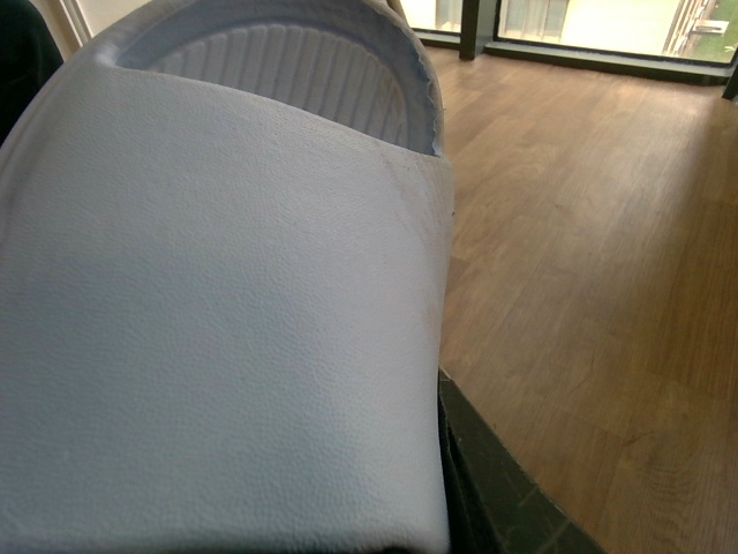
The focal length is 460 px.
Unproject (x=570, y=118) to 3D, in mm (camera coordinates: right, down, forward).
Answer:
(513, -419, 1162)

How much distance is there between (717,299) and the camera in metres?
0.680

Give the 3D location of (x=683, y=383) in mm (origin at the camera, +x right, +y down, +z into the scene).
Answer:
(398, 127, 577)

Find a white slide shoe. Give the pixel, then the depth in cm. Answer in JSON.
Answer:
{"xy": [220, 324], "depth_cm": 6.0}

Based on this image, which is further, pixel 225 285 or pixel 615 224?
pixel 615 224

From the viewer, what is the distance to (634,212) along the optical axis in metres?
0.850

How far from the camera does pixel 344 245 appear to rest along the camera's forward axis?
66 mm

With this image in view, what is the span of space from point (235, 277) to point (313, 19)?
0.202ft

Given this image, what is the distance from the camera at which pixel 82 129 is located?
0.068 m

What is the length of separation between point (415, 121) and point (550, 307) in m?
0.646

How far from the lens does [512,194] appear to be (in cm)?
92.3

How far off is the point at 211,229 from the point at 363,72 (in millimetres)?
55

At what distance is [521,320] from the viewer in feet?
2.190

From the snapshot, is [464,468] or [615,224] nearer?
[464,468]

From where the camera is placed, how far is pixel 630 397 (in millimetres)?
566

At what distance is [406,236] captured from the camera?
0.073m

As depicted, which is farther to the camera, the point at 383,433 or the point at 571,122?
the point at 571,122
